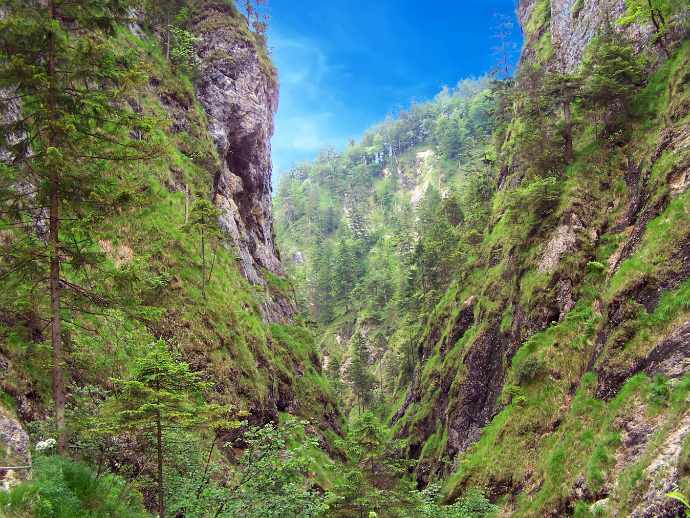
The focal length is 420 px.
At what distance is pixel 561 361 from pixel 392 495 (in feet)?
34.7

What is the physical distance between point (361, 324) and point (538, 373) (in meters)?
47.7

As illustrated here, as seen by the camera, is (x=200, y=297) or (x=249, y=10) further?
(x=249, y=10)

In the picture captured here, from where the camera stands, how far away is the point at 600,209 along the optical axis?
2108cm

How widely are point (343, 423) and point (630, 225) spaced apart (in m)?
25.7

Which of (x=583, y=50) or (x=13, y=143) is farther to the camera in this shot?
(x=583, y=50)

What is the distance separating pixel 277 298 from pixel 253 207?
361 inches

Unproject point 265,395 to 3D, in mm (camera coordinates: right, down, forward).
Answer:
(-3995, 6869, 21106)

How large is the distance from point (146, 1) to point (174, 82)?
24.2m

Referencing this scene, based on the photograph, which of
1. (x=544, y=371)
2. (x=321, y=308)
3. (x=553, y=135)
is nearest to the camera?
(x=544, y=371)

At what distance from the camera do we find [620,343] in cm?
1491

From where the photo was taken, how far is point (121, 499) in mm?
8803

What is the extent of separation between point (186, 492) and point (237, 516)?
5.31 ft

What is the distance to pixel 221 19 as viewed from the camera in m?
38.1

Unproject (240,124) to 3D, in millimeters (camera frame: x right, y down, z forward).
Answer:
(-9277, -11987, 36871)

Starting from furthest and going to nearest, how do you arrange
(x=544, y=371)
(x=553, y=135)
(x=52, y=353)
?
(x=553, y=135) > (x=544, y=371) > (x=52, y=353)

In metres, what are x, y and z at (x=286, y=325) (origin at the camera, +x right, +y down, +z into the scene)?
(-4.67, 5.29, 33.22)

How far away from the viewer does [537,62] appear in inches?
1522

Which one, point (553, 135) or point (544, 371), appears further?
point (553, 135)

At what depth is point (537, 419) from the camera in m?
17.9

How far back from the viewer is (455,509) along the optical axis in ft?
48.9

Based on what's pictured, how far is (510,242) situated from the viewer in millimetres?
26953

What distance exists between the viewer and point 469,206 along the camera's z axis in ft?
161
